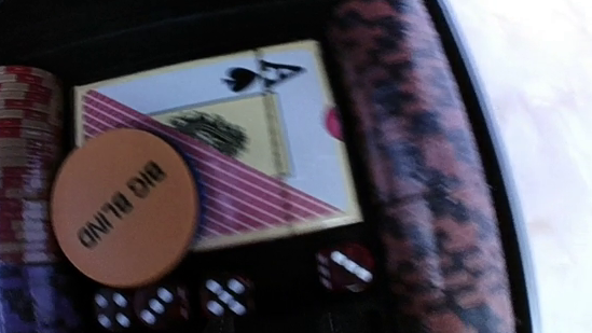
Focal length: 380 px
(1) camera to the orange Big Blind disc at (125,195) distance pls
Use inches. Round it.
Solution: 4
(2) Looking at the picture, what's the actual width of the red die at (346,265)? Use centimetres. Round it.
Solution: 2
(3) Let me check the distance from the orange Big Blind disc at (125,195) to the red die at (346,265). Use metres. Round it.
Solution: 0.07
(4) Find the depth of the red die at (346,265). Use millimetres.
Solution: 118
